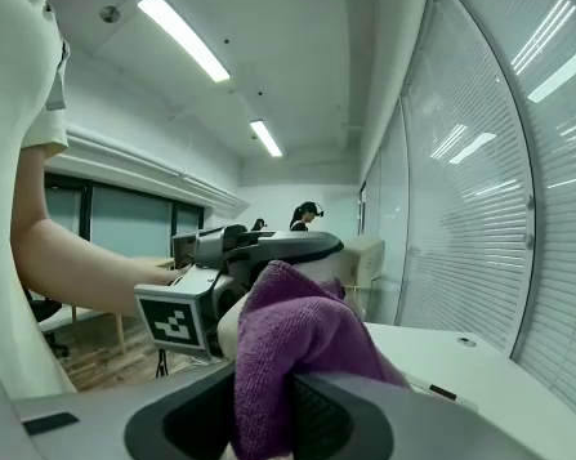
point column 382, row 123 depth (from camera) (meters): 2.19
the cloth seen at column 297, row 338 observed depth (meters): 0.08
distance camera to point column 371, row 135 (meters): 2.92
